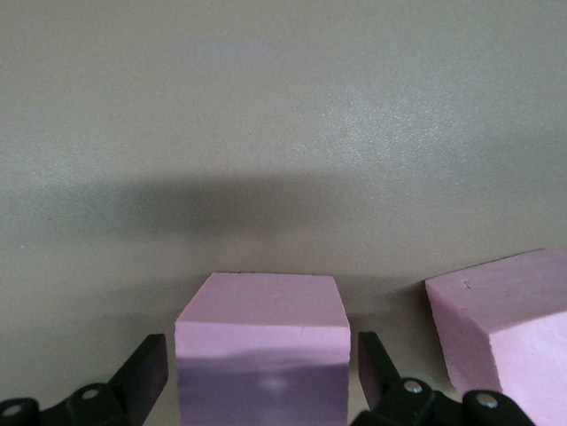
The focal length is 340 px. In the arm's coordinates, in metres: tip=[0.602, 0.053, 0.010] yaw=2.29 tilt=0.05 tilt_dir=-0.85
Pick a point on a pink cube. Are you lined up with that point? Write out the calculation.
Pink cube: pixel (262, 351)
Going straight down, the gripper lands at: (262, 339)
Error right in the image ≈ 0.005 m
Error up in the image ≈ 0.017 m (measured parallel to the ground, though from here the point appears below the landing spot)
Image right, in the arm's axes = (cos(yaw), sin(yaw)) = (cos(2.29), sin(2.29)) = (-0.659, 0.752)
Image up, in the arm's axes = (-sin(yaw), cos(yaw)) = (-0.752, -0.659)
Move = error right × image right + error up × image up = 0.005 × (-0.659, 0.752) + 0.017 × (-0.752, -0.659) = (-0.016, -0.007) m
Target = tip + move = (0.602, 0.053) + (-0.016, -0.007) = (0.586, 0.046) m
Length of the move = √((-0.016)² + (-0.007)²) = 0.017 m
Lined up (within 0.02 m)? 0.017 < 0.02, so yes
